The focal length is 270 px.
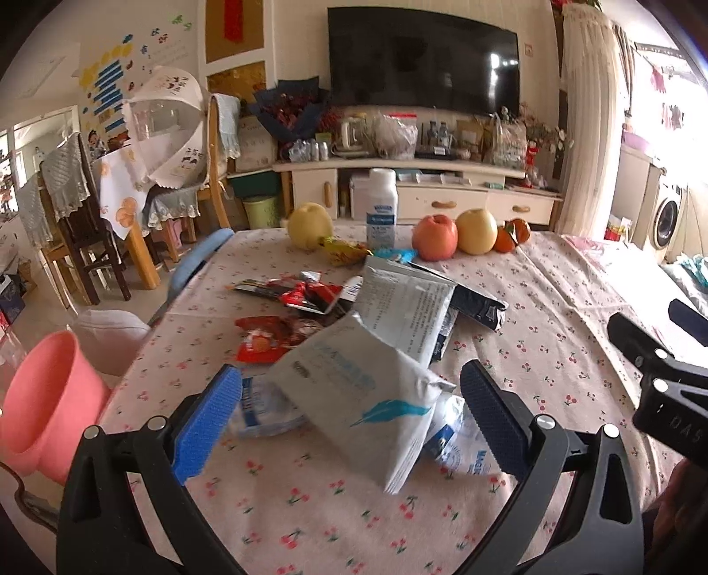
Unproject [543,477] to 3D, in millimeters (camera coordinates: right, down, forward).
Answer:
(45, 44, 39)

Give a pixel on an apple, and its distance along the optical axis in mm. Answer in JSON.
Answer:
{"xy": [435, 237], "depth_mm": 393}

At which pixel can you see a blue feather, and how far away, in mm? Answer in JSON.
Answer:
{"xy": [395, 411], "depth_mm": 166}

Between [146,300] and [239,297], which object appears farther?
[146,300]

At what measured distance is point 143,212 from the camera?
1090 mm

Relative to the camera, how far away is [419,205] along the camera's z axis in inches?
54.78

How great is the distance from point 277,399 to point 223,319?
0.165m

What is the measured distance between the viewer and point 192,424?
0.212ft

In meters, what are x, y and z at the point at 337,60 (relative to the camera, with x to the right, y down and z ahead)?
(-0.069, -1.299, 1.134)

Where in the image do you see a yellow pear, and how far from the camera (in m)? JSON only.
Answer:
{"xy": [310, 226], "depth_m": 0.434}

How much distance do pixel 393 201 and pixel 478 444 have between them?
348 mm

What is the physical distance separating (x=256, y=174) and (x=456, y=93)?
1.289 m

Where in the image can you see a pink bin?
(49, 398)

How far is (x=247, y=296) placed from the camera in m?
0.367

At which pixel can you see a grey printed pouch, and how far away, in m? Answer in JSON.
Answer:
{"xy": [407, 310], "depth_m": 0.248}

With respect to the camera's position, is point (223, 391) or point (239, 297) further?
point (239, 297)

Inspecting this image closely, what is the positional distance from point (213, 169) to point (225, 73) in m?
0.758

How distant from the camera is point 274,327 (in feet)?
0.958

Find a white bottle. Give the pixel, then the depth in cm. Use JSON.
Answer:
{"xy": [382, 208], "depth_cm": 40.2}

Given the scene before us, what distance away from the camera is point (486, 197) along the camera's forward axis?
4.450 feet

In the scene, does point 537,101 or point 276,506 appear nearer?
point 276,506

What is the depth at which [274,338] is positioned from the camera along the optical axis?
27.9cm

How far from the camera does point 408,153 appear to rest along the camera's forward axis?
4.176 feet
